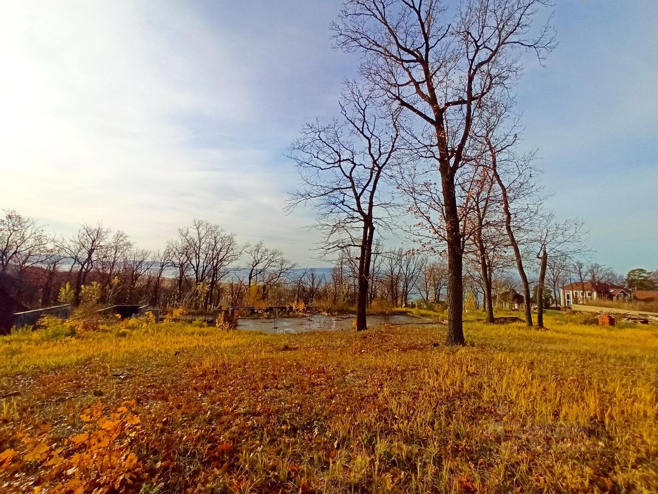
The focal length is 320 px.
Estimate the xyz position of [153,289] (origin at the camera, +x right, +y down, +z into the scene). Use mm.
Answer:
(-18944, 4613, 34719)

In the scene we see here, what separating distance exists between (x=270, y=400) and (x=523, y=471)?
122 inches

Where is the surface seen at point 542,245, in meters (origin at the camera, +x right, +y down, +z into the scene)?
(10.60, -0.09, 15.95)

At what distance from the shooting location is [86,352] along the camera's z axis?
851cm

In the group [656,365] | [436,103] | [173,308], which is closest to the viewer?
[656,365]

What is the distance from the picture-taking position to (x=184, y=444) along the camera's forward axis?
3373mm

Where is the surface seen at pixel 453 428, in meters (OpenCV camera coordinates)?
(1.45, 2.11, 3.75)

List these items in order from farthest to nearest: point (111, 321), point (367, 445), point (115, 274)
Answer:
point (115, 274) > point (111, 321) > point (367, 445)

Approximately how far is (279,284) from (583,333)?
23.4 meters

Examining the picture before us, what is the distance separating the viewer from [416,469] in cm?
307

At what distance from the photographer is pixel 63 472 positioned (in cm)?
291

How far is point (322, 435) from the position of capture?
3684 mm

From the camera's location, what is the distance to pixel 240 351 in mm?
8906

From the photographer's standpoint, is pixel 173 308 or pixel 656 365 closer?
pixel 656 365

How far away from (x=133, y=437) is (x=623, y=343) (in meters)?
13.9

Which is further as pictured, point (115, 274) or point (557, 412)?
point (115, 274)

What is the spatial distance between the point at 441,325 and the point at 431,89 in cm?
1135

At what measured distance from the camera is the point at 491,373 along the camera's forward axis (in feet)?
18.5

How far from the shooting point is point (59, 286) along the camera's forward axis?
1179 inches

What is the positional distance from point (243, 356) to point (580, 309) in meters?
38.0

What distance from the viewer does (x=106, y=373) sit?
6.39 m

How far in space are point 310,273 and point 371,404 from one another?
3005 centimetres

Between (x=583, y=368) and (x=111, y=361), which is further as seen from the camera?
(x=111, y=361)
